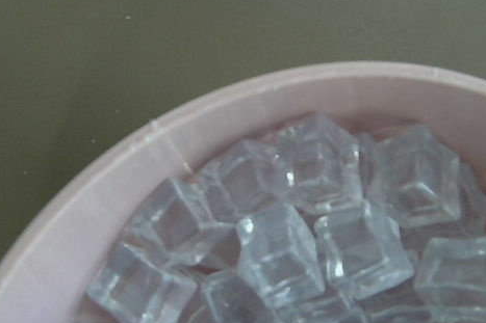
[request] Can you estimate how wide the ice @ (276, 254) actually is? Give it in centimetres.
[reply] ~2.5 cm
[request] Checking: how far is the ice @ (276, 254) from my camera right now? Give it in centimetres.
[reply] ~15.1 cm
